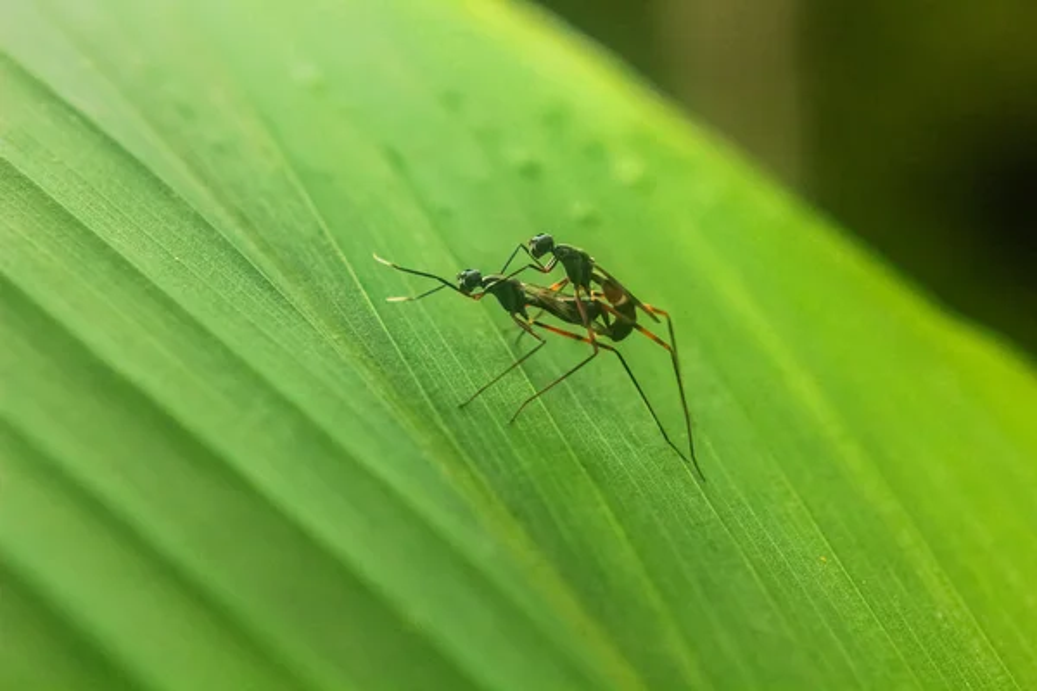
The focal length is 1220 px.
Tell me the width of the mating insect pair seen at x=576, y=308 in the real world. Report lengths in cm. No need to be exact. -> 1
